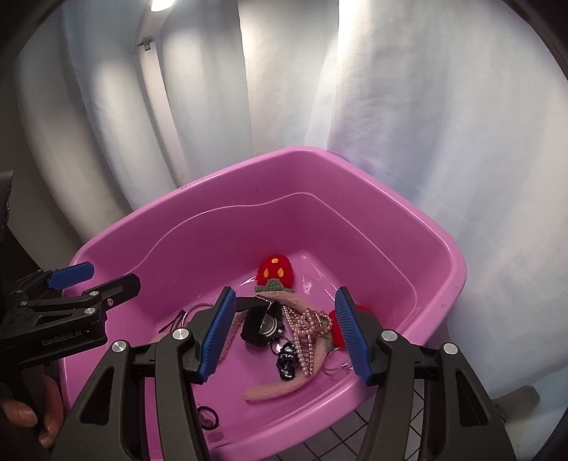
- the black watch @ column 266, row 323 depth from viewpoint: 27.6 centimeters.
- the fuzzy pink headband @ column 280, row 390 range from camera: 22.4 centimeters.
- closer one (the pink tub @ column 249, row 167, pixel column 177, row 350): Pixel column 177, row 350.
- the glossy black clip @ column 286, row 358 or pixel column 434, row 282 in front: Pixel column 434, row 282.
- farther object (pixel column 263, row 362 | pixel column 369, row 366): Pixel column 263, row 362.
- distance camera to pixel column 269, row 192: 28.5 centimeters.
